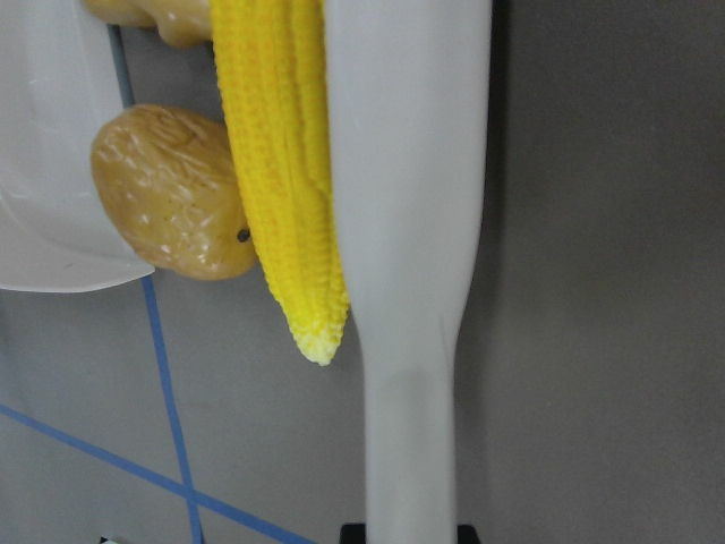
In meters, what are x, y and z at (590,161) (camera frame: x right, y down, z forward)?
(0.069, -0.033, 0.159)

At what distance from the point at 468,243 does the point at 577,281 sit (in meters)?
0.065

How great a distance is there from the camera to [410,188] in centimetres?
11.5

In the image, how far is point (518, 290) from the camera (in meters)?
0.183

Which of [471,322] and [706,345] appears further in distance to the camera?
[471,322]

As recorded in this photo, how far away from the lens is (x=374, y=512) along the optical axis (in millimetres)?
129

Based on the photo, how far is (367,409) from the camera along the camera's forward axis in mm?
128

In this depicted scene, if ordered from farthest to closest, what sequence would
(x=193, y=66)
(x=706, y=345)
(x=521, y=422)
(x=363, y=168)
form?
(x=193, y=66) → (x=521, y=422) → (x=706, y=345) → (x=363, y=168)

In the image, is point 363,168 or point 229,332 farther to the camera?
point 229,332

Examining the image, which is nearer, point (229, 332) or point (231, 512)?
point (229, 332)

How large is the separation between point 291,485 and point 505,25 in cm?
24.1

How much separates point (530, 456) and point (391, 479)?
9.3 centimetres

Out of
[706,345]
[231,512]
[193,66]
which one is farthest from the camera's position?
[231,512]

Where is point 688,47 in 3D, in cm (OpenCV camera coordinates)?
(8.6, -5.9, 13.8)

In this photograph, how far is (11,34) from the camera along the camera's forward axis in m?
0.313

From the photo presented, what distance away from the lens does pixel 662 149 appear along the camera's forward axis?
14.8 cm

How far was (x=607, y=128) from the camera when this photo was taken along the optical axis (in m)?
0.154

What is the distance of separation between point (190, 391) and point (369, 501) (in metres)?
0.208

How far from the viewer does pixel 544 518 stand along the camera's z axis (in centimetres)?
20.1

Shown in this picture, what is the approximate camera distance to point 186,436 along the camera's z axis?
1.073 ft

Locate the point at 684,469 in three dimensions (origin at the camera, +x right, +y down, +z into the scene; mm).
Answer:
(103, 64, 168)

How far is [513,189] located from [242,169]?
89 millimetres
